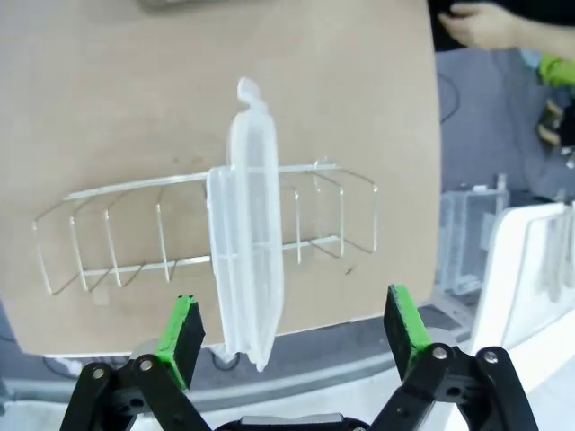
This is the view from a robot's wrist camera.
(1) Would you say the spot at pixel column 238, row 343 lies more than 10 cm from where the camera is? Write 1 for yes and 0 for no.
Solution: 1
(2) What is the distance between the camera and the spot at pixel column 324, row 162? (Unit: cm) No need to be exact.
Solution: Roughly 37 cm.
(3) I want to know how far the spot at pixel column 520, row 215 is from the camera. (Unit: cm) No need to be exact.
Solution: Roughly 49 cm.
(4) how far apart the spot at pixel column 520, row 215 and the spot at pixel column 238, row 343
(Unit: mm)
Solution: Roughly 549 mm.
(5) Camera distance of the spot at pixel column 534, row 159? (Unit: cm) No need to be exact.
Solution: Roughly 169 cm.
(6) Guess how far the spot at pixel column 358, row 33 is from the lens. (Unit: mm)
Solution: Roughly 341 mm.
